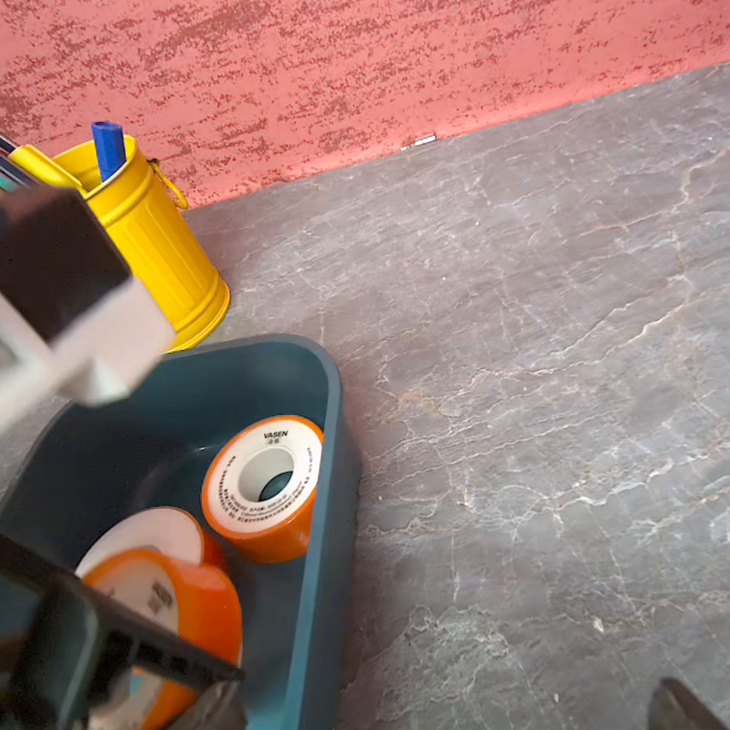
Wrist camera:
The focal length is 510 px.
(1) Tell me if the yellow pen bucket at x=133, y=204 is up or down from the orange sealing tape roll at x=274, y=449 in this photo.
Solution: Up
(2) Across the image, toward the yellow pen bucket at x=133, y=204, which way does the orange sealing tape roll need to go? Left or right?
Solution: Left
